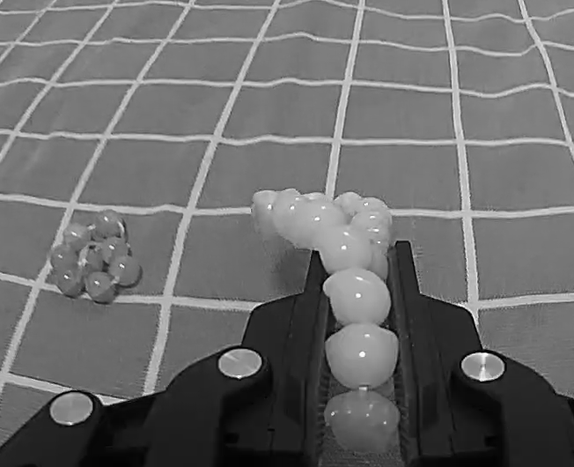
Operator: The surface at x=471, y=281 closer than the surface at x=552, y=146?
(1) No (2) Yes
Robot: (2)
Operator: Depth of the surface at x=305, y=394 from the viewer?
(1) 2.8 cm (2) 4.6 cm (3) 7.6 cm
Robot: (3)
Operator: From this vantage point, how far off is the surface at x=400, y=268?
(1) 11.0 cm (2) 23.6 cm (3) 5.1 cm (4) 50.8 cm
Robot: (1)
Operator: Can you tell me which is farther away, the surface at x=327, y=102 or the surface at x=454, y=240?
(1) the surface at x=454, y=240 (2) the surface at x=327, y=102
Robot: (2)
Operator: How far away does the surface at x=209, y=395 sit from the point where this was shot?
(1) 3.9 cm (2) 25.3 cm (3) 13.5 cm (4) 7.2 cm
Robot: (4)
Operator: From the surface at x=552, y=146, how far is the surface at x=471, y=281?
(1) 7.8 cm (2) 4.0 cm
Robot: (1)
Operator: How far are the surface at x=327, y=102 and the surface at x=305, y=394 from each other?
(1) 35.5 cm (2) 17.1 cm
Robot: (2)
